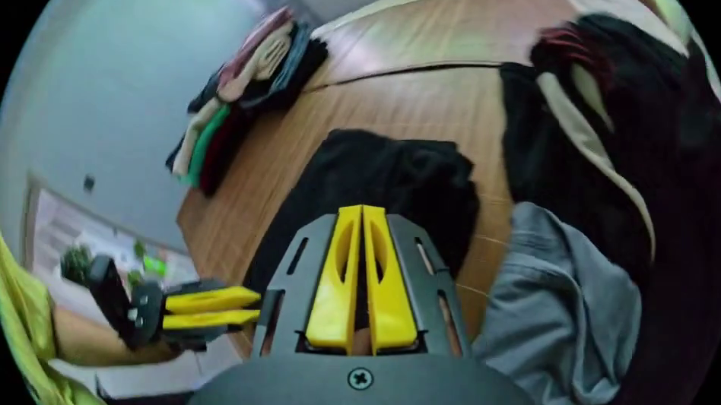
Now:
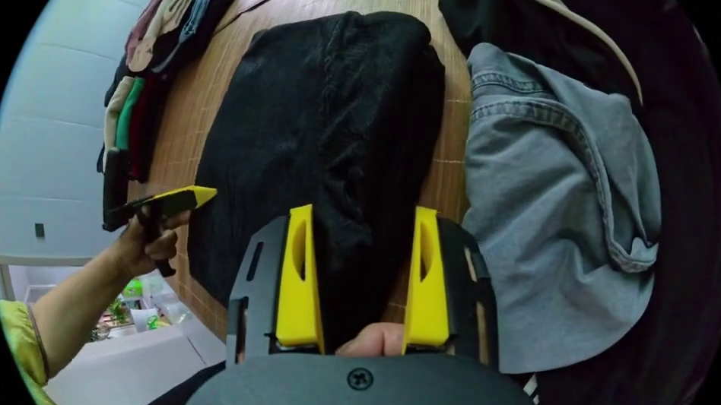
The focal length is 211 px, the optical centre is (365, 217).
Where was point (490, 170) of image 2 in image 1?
[501, 314]
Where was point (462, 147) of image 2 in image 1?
[486, 284]
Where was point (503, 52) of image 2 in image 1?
[541, 209]
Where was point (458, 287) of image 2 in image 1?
moved
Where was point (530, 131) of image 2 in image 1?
[539, 291]
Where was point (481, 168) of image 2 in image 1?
[496, 310]
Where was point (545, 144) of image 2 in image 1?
[546, 304]
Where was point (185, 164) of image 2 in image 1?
[257, 206]
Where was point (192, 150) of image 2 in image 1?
[266, 199]
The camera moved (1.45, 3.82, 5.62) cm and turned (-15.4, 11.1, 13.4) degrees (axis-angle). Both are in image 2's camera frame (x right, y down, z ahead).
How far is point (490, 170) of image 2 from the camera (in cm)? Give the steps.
In image 1: (501, 314)
Lens distortion: too large to triangulate
Depth ≈ 10.6 cm
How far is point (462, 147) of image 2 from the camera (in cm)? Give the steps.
In image 1: (486, 284)
Lens distortion: too large to triangulate
Depth ≈ 14.0 cm
